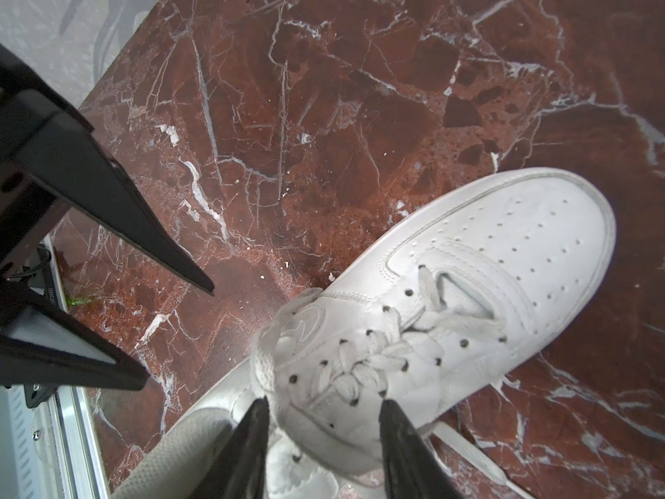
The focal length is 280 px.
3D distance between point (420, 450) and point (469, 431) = 0.129m
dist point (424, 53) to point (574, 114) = 0.115m
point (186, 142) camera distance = 0.319m
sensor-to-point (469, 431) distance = 0.171m
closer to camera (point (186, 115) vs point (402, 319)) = point (402, 319)
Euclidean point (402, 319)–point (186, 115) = 0.337m
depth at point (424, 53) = 0.233m
